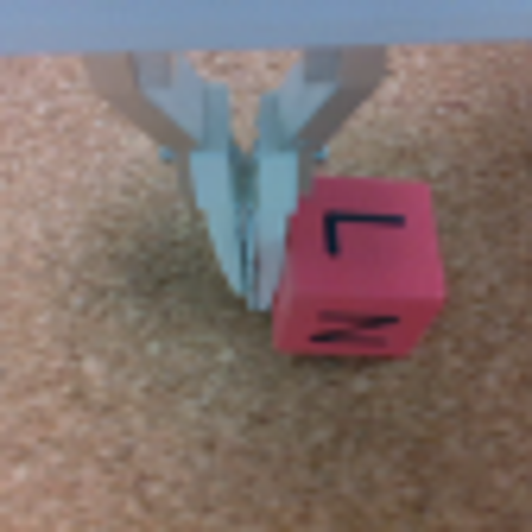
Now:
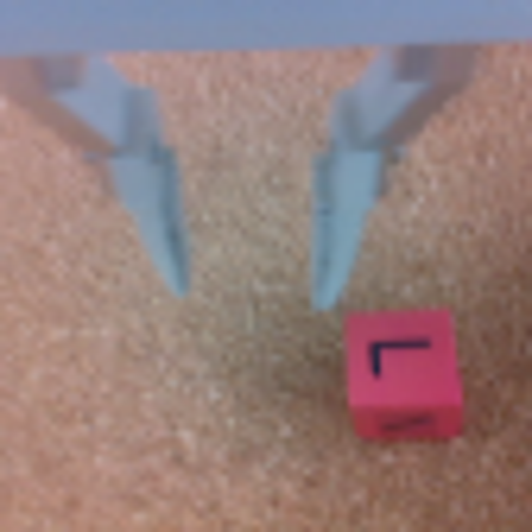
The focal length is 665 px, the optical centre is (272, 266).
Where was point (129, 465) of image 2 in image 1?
[11, 407]
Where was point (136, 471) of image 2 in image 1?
[19, 415]
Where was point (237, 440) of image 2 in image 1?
[160, 368]
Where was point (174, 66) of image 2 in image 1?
out of view
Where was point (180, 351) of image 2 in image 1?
[86, 260]
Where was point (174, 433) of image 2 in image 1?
[74, 364]
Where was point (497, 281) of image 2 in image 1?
[497, 162]
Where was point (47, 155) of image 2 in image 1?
out of view
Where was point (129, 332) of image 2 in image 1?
[18, 239]
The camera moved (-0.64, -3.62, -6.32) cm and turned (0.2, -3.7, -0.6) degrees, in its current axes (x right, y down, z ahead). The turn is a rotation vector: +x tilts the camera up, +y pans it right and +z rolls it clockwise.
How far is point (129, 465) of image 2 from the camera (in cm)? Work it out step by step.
In image 1: (11, 407)
Lens distortion: small
With the camera's turn undone = (11, 407) rotated by (-0.2, 3.7, 0.6) degrees = (58, 404)
Shift in x = 58 - 129 = -71 px
Pixels from centre = 58 - 272 = -214 px
Depth = (focal length × move right - pixels from centre × move ahead) / shift = (665 × (-0.64) - (-214) × (-6.32)) / (-71) = (-425.6 - 1352.48) / (-71) = -1778.08 / (-71) = 25.0 cm
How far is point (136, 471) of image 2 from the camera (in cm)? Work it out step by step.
In image 1: (19, 415)
Lens distortion: small
With the camera's turn undone = (19, 415) rotated by (-0.2, 3.7, 0.6) degrees = (65, 412)
Shift in x = 65 - 136 = -71 px
Pixels from centre = 65 - 272 = -207 px
Depth = (focal length × move right - pixels from centre × move ahead) / shift = (665 × (-0.64) - (-207) × (-6.32)) / (-71) = (-425.6 - 1308.24) / (-71) = -1733.84 / (-71) = 24.4 cm
